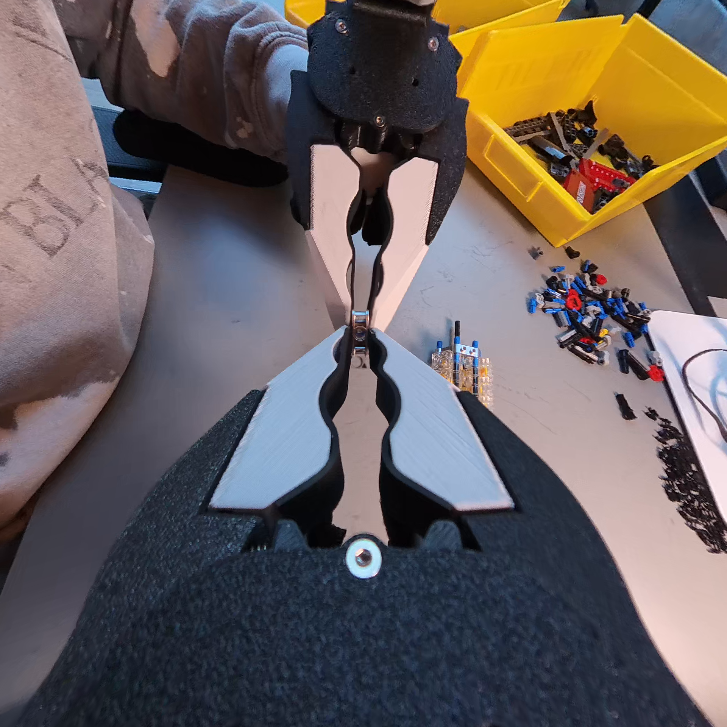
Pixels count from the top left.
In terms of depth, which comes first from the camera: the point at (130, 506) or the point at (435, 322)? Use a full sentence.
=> Of the two, the point at (130, 506) and the point at (435, 322), the one nearest the camera is the point at (130, 506).
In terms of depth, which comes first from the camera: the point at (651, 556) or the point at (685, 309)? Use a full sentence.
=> Of the two, the point at (651, 556) and the point at (685, 309), the one nearest the camera is the point at (651, 556).
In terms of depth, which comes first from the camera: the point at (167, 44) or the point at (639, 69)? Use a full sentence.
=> Of the two, the point at (167, 44) and the point at (639, 69), the one nearest the camera is the point at (167, 44).
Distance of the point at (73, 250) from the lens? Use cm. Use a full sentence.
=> From the viewpoint of this photo, the point at (73, 250) is 18.3 cm away.
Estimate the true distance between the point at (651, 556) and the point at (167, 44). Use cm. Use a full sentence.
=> distance from the point at (651, 556) to the point at (167, 44) is roughly 55.1 cm
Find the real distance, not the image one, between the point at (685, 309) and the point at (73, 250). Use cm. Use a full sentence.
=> The vector from the point at (685, 309) to the point at (73, 250) has a length of 56.4 cm.
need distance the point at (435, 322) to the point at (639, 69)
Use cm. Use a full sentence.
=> As the crow flies, the point at (435, 322) to the point at (639, 69) is 48.2 cm.
